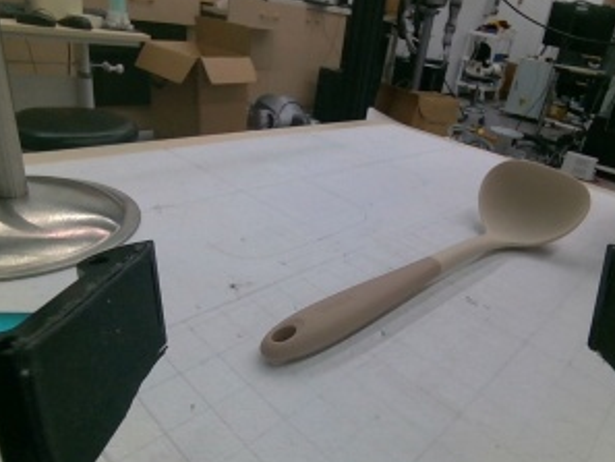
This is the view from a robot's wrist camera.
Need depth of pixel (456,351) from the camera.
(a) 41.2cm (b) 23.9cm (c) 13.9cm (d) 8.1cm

b

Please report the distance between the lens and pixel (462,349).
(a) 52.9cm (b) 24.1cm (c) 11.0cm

b

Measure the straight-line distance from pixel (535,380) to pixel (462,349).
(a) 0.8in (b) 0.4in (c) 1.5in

c

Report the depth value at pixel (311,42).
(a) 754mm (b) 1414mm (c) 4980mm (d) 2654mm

d

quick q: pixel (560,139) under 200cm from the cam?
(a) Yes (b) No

b

